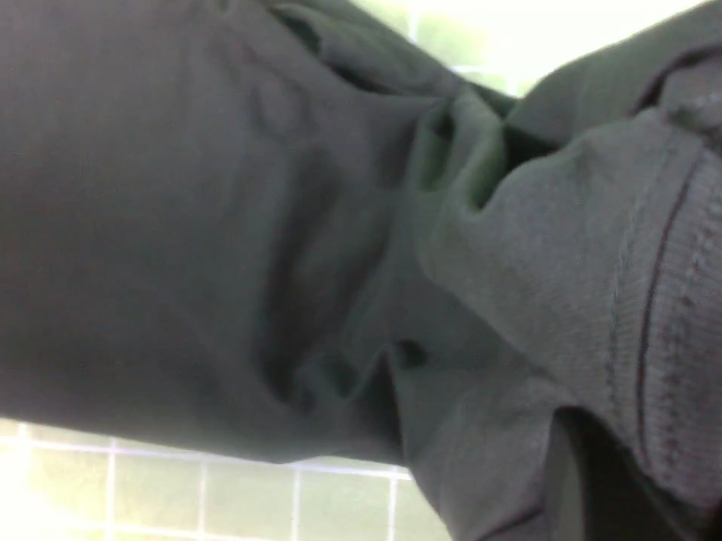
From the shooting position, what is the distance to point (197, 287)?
0.338 meters

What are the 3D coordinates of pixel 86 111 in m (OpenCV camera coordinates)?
(-0.136, -0.079, 0.344)

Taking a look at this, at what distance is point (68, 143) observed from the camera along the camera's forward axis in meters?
0.345

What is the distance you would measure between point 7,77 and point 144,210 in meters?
0.098

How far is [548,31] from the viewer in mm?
322

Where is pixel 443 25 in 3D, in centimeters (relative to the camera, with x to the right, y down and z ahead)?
(3.9, -11.7, 32.8)

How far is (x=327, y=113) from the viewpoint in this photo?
32.9 cm

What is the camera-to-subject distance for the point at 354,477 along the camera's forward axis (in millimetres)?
334

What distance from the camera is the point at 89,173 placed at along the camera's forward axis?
0.344m

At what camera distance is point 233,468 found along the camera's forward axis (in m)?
0.340

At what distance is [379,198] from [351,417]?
10.6 cm

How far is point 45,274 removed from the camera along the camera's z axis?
0.348 m

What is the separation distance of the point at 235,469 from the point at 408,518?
0.089 m

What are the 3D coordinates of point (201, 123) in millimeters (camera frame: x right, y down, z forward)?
(-78, -73, 340)

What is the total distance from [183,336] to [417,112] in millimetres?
159

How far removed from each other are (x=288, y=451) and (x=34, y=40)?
0.241m

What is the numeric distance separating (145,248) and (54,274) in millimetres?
49

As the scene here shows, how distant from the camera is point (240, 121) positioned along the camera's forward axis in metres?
0.337
